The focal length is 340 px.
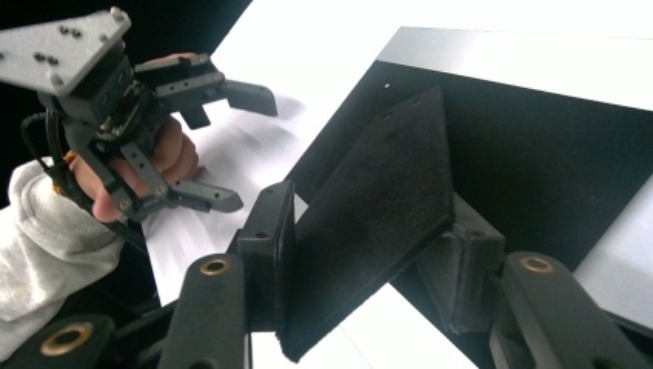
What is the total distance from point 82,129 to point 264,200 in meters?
0.194

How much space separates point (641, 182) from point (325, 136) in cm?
15.6

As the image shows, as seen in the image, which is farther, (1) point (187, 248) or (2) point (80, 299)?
(2) point (80, 299)

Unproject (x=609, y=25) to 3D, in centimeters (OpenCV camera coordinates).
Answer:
(11.8, -6.6, 13.9)

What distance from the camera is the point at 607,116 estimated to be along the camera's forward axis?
0.122 metres

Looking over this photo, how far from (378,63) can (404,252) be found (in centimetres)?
18.3

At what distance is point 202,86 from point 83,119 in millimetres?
76

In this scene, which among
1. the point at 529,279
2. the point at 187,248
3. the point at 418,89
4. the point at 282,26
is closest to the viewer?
the point at 529,279

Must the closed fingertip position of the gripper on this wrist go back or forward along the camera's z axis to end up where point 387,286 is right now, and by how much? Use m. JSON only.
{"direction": "forward", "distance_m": 0.033}

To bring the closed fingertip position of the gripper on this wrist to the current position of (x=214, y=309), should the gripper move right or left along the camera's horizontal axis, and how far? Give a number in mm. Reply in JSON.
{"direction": "left", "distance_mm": 27}

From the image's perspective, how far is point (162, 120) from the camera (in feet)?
0.814

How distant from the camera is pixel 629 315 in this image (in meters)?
0.096

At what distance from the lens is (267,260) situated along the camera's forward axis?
70 mm

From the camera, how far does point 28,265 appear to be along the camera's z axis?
0.988 ft

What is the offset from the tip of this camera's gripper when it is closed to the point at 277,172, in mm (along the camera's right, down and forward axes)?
(-43, -15, 126)

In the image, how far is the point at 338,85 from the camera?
0.244 m

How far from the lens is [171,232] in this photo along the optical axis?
29.9 cm

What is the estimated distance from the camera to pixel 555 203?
12.0 cm

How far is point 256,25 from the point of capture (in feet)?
1.376

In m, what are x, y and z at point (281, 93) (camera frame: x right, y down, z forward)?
(-0.039, -0.080, 0.294)

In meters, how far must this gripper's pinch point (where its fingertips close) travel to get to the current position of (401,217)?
0.034

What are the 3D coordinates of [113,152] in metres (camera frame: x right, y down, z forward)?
(-0.146, -0.021, 0.228)

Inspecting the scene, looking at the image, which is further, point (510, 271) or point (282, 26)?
point (282, 26)

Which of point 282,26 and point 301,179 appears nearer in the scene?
point 301,179

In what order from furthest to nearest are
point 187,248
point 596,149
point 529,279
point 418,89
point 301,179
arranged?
point 187,248, point 301,179, point 418,89, point 596,149, point 529,279

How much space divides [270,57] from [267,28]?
0.070 meters

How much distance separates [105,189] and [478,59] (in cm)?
23.0
